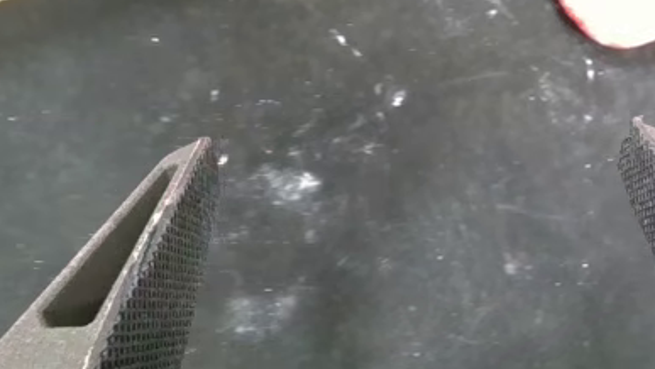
**Question:** Tell me: pixel (554,61) or pixel (302,264), which is nearer the camera?
**Answer:** pixel (302,264)

**Question:** What is the distance between the camera and pixel (237,66)? Answer in inches. A rough figure will do.
**Answer:** approximately 9 inches

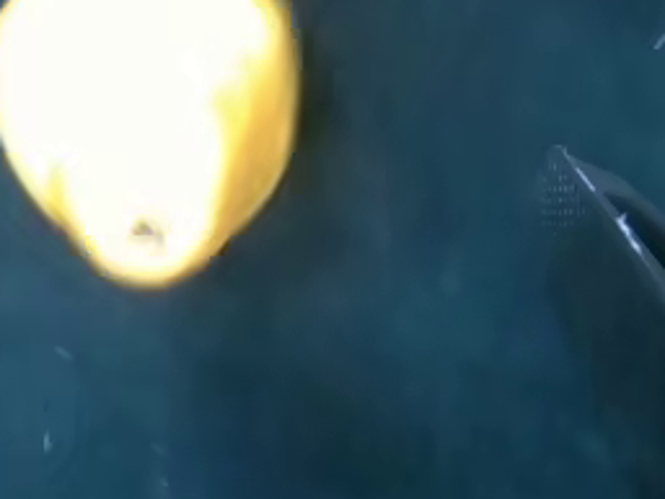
**Question:** Tell me: pixel (617,378) or pixel (32,495), which is nearer the camera?
**Answer:** pixel (617,378)

**Question:** What is the distance between the camera and pixel (65,86)? Answer in inches. A rough figure will do.
**Answer:** approximately 6 inches

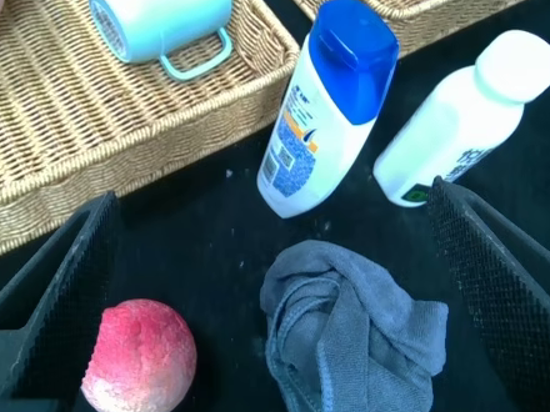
**Question:** Tell me: pixel (40,40) or pixel (248,335), which is nearer the camera?
**Answer:** pixel (248,335)

**Question:** What is the distance between the camera and pixel (190,401)? Answer in inches. A rough figure will do.
**Answer:** approximately 10 inches

